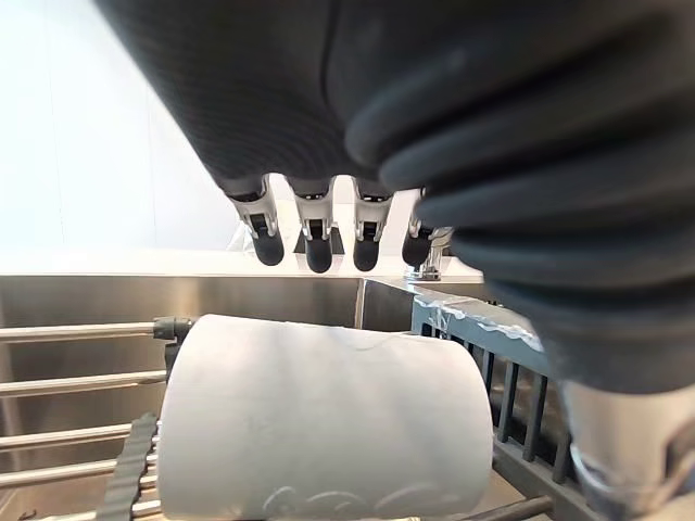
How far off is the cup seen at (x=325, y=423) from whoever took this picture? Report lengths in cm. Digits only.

9.1

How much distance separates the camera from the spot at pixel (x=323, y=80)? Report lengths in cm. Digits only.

6.2

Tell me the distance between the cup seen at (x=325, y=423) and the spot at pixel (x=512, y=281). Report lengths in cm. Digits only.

6.1

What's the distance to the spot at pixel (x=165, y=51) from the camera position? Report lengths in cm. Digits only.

5.7

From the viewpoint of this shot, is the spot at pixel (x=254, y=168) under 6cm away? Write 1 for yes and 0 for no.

0

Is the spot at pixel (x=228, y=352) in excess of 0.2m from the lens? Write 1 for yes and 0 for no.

0

